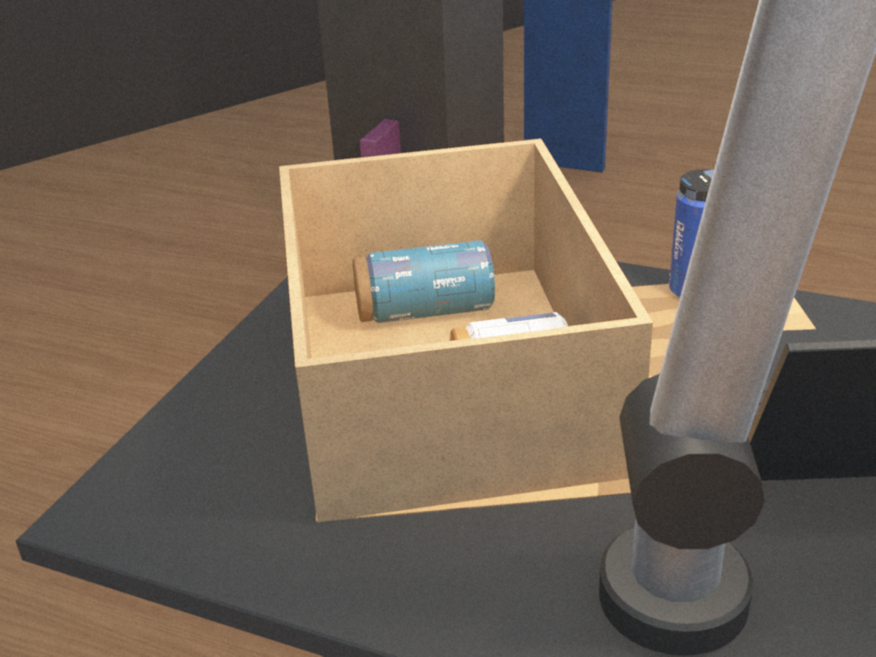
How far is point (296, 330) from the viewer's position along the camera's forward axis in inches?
36.08

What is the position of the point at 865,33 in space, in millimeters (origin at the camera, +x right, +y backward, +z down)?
(232, -584, -160)

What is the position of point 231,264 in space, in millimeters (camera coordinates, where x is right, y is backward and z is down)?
(-575, -2985, -178)

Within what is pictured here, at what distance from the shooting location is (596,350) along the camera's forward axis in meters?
0.908

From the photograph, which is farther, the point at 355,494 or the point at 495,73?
the point at 495,73

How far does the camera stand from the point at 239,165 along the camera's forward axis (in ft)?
11.641

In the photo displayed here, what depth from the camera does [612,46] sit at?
4377 millimetres

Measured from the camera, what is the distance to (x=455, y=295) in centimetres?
119.3

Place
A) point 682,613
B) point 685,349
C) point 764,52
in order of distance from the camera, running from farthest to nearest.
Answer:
point 682,613 > point 685,349 > point 764,52

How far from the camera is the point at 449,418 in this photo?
0.923 m

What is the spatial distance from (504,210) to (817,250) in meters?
1.896

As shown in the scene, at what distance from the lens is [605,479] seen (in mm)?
990

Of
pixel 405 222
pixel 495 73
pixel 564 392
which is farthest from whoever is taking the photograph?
pixel 495 73

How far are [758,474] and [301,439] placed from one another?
485 mm

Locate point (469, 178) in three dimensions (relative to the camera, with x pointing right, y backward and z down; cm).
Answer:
(3.7, -123.7, -17.3)

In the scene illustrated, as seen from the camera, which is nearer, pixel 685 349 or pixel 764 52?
pixel 764 52

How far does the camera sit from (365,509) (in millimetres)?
963

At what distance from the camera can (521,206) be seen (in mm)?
1267

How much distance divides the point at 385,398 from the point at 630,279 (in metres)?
0.497

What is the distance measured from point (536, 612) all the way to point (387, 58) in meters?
1.718

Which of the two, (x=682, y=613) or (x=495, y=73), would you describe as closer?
(x=682, y=613)

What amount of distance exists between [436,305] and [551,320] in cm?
17.1

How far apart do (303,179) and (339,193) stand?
0.045 metres
